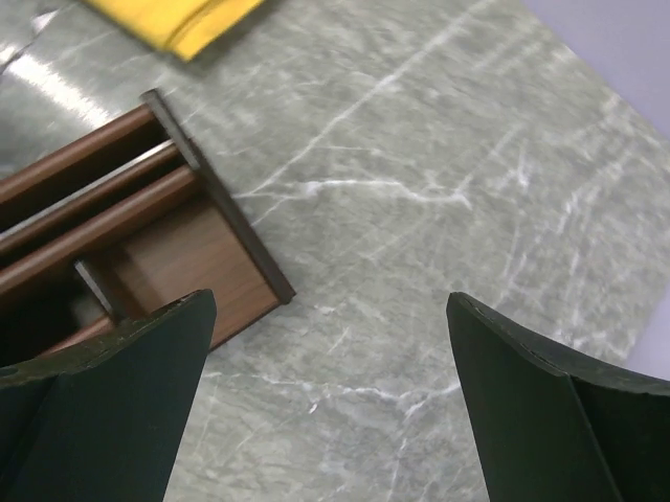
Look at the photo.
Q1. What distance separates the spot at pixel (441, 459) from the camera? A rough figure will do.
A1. 0.38 metres

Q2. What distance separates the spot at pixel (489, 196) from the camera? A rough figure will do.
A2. 0.39 metres

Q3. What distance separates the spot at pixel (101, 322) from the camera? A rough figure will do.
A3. 0.21 metres

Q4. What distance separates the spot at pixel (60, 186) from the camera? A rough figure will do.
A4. 0.21 metres

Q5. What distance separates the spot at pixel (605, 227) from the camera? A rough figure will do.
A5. 0.42 metres

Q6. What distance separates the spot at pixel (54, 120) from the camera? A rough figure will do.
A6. 0.30 metres

